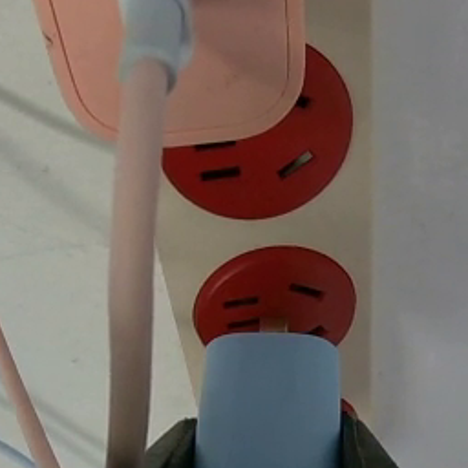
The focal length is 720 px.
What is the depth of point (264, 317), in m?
0.158
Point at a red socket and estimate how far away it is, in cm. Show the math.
Location: (276, 295)
Opposite edges: (198, 295), (355, 295)
Apparent size = 355 - 198 = 157 px
Physical size ≈ 3.4 cm
Distance from the camera = focal length · physical size / apparent size = 720 · 3.4 / 157 = 15.6 cm
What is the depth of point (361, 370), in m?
0.178
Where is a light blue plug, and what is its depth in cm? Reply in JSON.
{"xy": [267, 428], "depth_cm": 12.1}
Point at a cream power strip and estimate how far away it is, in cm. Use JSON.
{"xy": [355, 128], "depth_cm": 13.1}
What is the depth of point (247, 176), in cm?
13.4
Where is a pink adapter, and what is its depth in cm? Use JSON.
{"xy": [223, 35], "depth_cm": 7.4}
